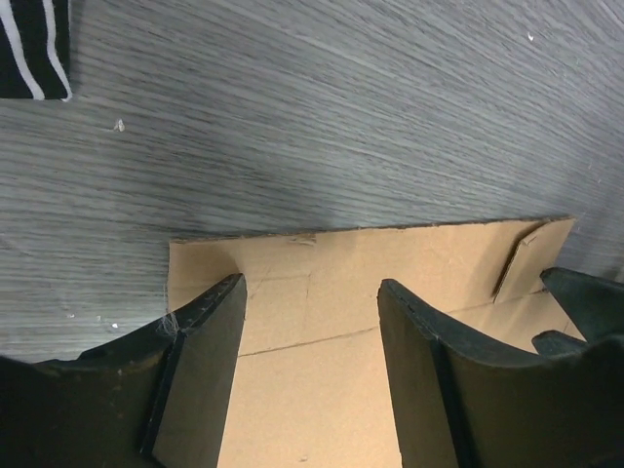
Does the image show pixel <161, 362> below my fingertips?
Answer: yes
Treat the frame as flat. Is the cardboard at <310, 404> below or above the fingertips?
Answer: below
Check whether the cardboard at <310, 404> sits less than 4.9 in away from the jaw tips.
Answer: yes
